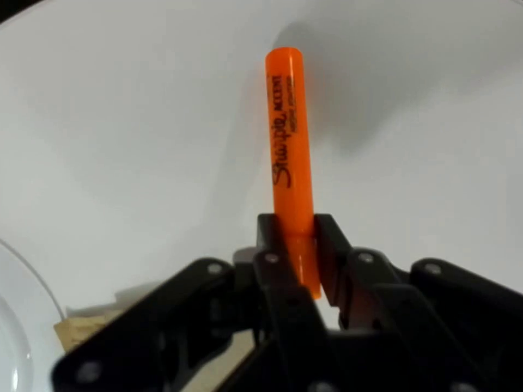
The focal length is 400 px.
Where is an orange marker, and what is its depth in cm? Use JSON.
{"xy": [289, 136], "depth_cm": 16.9}
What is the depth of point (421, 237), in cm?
21.5
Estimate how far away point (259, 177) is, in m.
0.212
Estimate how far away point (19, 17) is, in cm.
20.3
